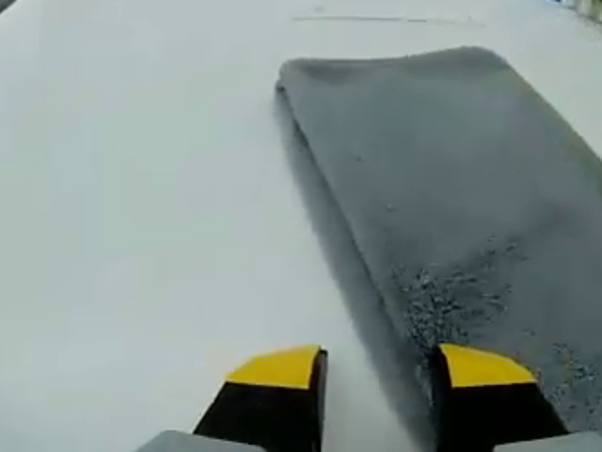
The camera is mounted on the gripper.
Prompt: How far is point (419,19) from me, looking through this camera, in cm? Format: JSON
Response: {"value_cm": 38.3}

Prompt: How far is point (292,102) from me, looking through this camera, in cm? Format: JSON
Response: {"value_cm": 21.3}

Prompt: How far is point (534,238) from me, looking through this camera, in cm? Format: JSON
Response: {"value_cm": 13.8}

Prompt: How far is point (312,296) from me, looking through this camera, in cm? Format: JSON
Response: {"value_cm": 15.1}

